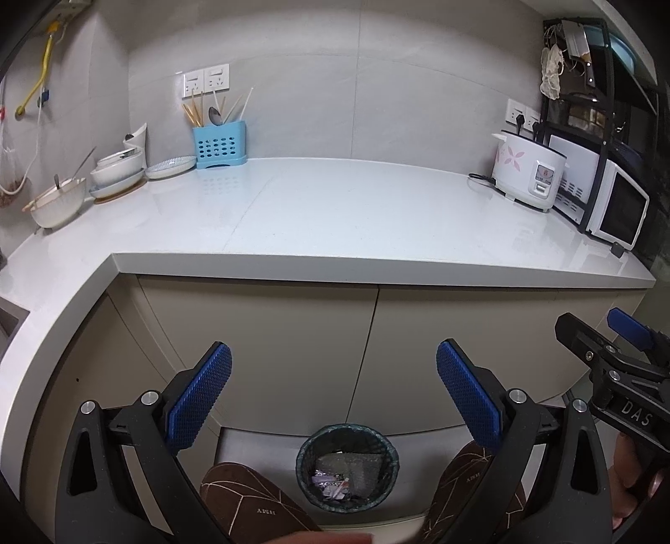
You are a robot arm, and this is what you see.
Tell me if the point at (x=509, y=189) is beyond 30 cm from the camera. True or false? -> true
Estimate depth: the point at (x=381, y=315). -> around 38.5 cm
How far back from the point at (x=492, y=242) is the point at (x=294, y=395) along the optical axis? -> around 19.0 cm
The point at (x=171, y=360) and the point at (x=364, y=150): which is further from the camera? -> the point at (x=364, y=150)
